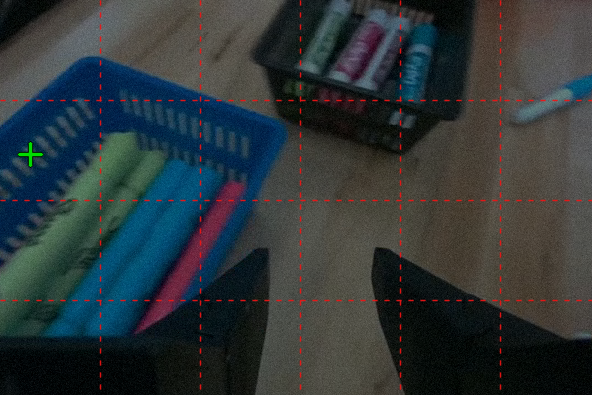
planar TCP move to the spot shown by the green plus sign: left by 13.0 cm, up by 2.1 cm
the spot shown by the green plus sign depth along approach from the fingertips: 6.6 cm
